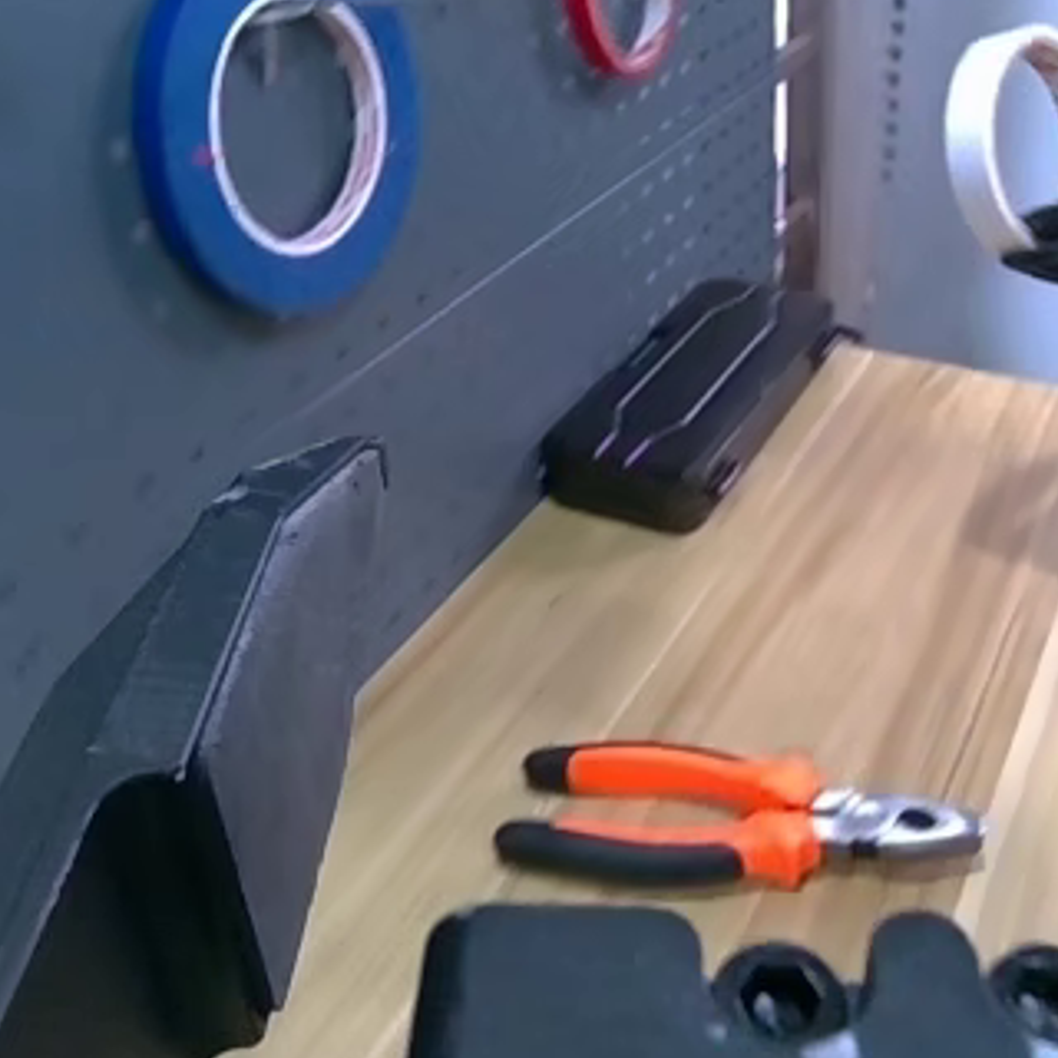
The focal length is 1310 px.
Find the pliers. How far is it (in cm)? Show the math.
Location: (798, 821)
Opposite edges: (737, 882), (745, 763)
Apparent size = sqrt((745 - 737)^2 + (882 - 763)^2) = 119 px
True size: about 4.0 cm
Distance = focal length * true size / apparent size = 1310 * 4.0 / 119 = 44.0 cm
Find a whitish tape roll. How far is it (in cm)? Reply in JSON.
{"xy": [1046, 51], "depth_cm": 47.5}
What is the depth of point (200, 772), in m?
0.081
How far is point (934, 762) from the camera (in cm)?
46.0
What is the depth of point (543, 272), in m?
0.584
